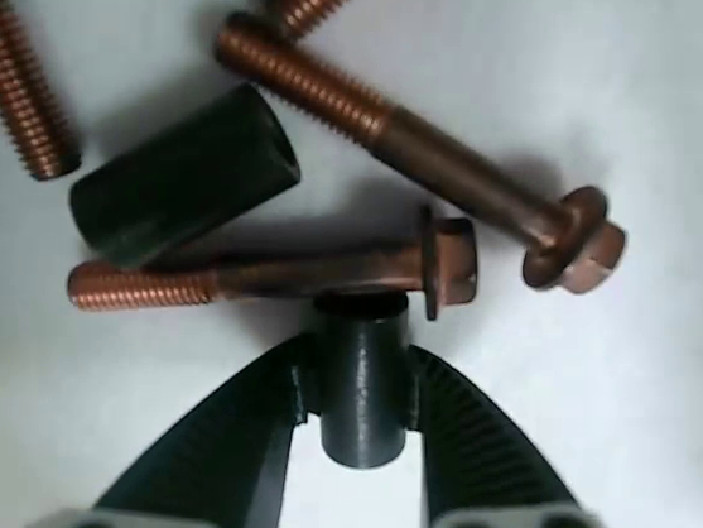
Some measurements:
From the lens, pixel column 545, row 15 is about 8.8 cm away.
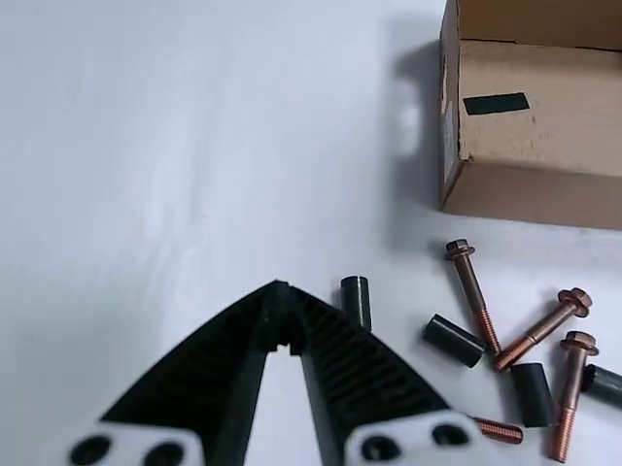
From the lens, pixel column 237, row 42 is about 41.3 cm away.
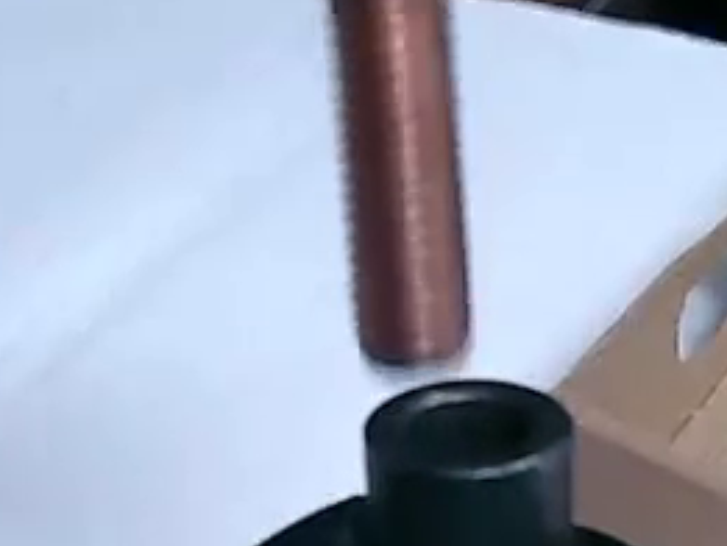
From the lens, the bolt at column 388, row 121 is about 10.6 cm away.
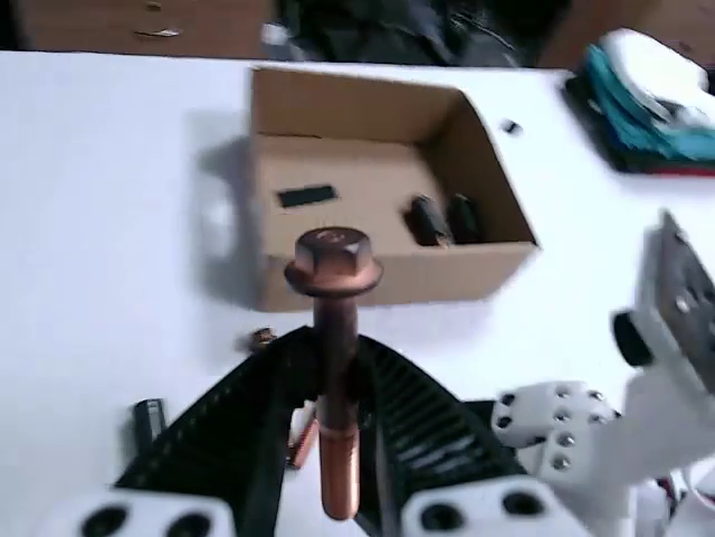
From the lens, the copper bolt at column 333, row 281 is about 11.5 cm away.
